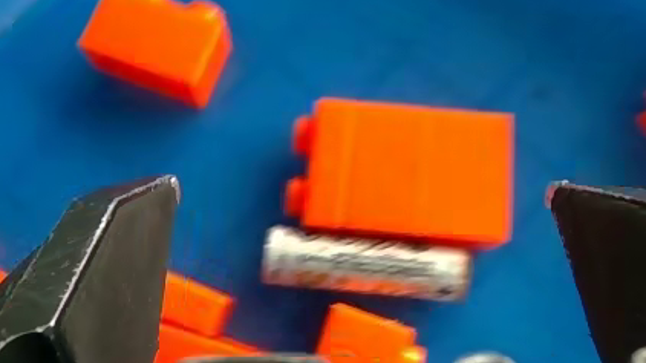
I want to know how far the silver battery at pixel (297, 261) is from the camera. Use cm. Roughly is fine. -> about 14 cm
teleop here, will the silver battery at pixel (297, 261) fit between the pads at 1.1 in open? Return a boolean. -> true
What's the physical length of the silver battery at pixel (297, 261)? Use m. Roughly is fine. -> about 0.05 m
